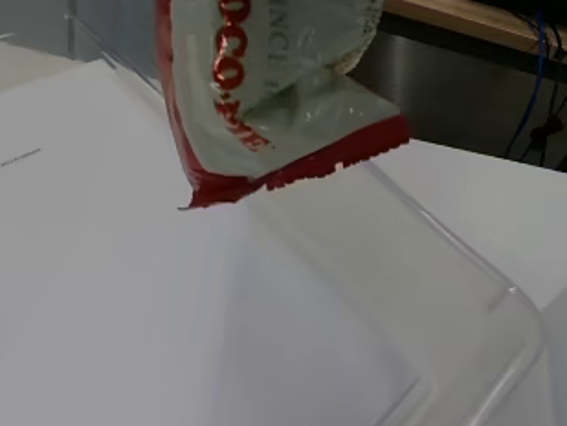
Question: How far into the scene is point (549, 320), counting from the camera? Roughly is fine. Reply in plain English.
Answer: The distance from the camera to point (549, 320) is 20 inches.

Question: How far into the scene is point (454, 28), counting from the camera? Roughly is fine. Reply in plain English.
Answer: The distance from the camera to point (454, 28) is 41 inches.

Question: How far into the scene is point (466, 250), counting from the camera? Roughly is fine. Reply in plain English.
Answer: The distance from the camera to point (466, 250) is 21 inches.

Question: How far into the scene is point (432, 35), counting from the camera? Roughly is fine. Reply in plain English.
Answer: The distance from the camera to point (432, 35) is 42 inches.

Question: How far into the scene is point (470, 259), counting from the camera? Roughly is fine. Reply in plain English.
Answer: The distance from the camera to point (470, 259) is 21 inches.

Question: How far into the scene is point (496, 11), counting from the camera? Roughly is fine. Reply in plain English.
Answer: The distance from the camera to point (496, 11) is 42 inches.

